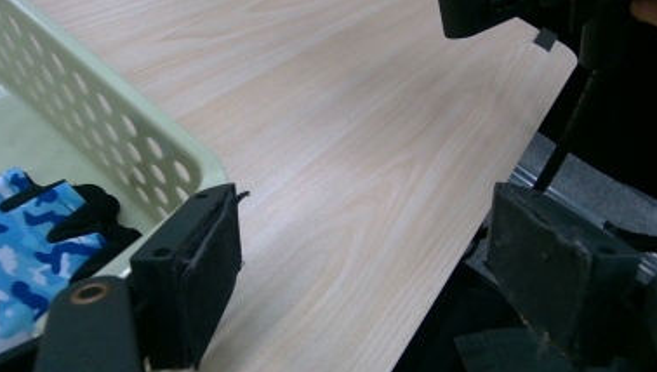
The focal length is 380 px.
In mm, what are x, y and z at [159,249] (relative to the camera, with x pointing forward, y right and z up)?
(67, -30, -11)

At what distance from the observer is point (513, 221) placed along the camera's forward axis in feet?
0.276

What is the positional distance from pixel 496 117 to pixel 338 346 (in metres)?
0.239

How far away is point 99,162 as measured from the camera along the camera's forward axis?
0.643 ft

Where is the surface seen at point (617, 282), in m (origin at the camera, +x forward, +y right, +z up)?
(0.063, 0.049, -0.016)

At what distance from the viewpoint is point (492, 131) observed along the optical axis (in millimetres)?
308

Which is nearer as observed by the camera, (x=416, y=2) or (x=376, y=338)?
(x=376, y=338)

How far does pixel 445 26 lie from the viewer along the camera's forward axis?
0.582 feet

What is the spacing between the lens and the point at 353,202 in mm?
236

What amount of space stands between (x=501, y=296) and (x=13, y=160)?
1.235ft

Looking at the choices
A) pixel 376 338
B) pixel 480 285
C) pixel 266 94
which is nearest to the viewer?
pixel 376 338

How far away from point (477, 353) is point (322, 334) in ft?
0.571

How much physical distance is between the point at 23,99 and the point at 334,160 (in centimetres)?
18.7

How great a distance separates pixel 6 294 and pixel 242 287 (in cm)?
9.1

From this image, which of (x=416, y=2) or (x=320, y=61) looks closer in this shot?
(x=320, y=61)

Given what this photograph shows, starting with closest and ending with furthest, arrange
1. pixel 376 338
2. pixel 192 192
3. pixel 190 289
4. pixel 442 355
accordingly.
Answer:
pixel 190 289 < pixel 192 192 < pixel 376 338 < pixel 442 355

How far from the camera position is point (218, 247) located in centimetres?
8.1

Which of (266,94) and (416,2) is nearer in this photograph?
(266,94)

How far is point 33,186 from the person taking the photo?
0.574 ft

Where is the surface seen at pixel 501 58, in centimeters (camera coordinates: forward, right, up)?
(37.9, 17.7, 13.1)

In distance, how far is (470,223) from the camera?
248 millimetres

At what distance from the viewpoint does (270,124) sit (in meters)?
0.257

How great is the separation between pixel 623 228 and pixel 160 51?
155.5 cm
